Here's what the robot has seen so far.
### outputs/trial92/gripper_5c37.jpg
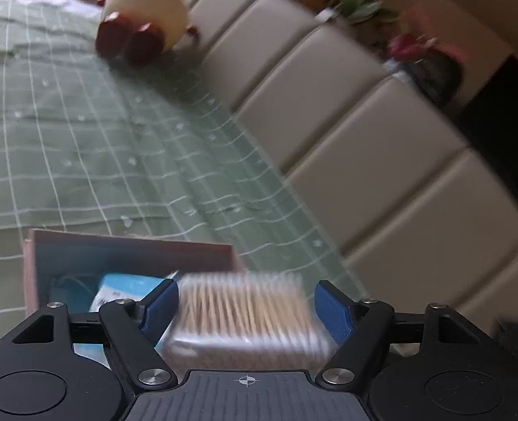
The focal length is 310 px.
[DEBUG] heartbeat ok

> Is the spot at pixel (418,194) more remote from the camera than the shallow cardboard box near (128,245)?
Yep.
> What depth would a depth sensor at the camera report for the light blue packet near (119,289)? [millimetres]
203 millimetres.
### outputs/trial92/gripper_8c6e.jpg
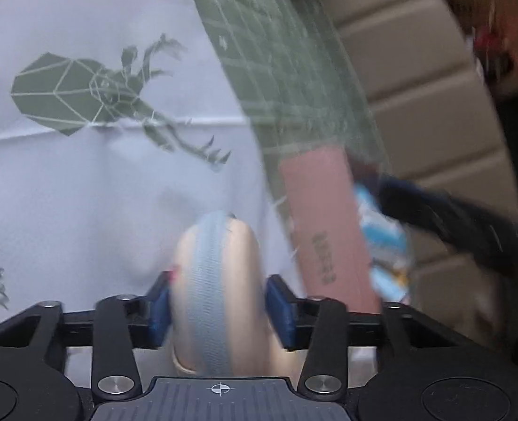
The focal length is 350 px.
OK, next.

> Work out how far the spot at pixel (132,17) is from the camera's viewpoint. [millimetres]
209 millimetres.
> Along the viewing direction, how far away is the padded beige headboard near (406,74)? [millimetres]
673 millimetres.
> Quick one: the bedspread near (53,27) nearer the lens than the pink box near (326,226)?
Yep.
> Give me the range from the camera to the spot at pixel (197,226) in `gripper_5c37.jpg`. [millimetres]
400 millimetres.
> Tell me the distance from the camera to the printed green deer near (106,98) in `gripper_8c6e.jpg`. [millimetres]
173 millimetres.
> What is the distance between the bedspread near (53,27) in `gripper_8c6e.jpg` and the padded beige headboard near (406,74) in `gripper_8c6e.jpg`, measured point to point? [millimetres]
707 millimetres.
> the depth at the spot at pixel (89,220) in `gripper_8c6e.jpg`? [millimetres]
149 millimetres.
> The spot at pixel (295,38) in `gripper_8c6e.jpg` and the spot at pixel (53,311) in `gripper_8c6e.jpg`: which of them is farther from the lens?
The spot at pixel (295,38) in `gripper_8c6e.jpg`.
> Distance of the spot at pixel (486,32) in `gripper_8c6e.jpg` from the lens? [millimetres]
678 millimetres.
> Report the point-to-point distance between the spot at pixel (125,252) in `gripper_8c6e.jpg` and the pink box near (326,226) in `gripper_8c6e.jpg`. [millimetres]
206 millimetres.
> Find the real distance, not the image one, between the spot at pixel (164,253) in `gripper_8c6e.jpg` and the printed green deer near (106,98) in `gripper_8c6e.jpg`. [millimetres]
91 millimetres.
